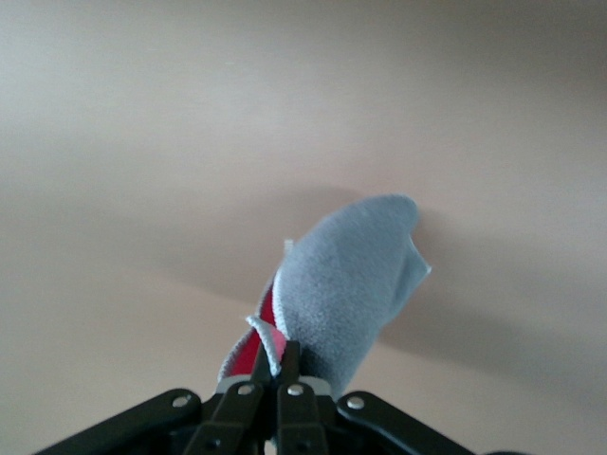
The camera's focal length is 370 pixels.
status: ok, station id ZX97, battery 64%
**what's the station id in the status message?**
the station id is ZX97.

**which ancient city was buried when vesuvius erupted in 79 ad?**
pompeii

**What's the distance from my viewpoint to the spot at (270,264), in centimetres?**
approx. 41.4cm

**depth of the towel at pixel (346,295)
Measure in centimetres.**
approx. 17.5cm

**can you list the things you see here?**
there's a black gripper, a piece of grey and red fabric, and a plain pale surface behind them.

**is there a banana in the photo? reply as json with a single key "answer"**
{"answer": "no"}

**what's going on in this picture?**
a black gripper is pinching a piece of soft fabric in front of a plain pale background.

